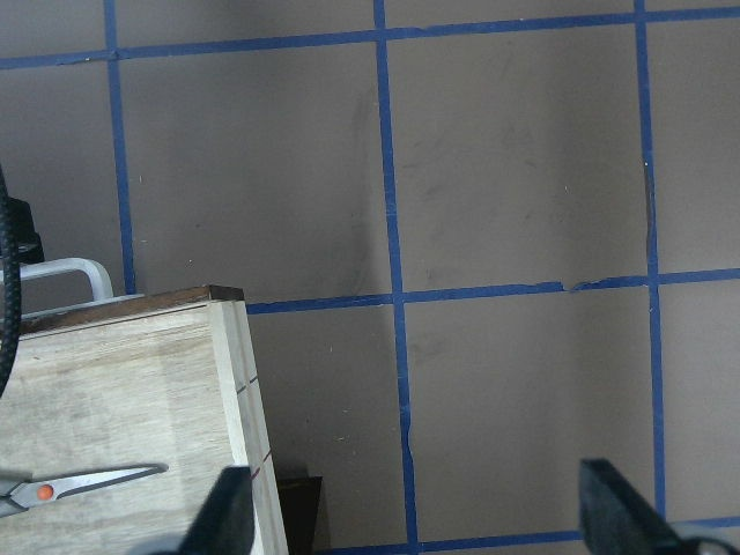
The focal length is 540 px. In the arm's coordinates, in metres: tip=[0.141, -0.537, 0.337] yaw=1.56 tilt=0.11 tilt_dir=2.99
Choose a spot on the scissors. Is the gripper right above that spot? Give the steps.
Scissors: pixel (19, 494)
Spot straight below the gripper: (383, 346)
Gap right in the picture ≈ -0.254 m
Gap up in the picture ≈ -0.083 m
Picture right, in the arm's axes = (cos(yaw), sin(yaw)) = (cos(1.56), sin(1.56)) = (0.011, 1.000)
Picture up, in the arm's axes = (-sin(yaw), cos(yaw)) = (-1.000, 0.011)
Move = gap right · picture right + gap up · picture up = -0.254 · (0.011, 1.000) + (-0.083) · (-1.000, 0.011) = (0.080, -0.255) m
Target = tip + move = (0.141, -0.537) + (0.080, -0.255) = (0.221, -0.792) m
Distance to move = √(0.080² + (-0.255)²) = 0.267 m
Lined up (within 0.02 m)? 0.267 ≥ 0.02, so no
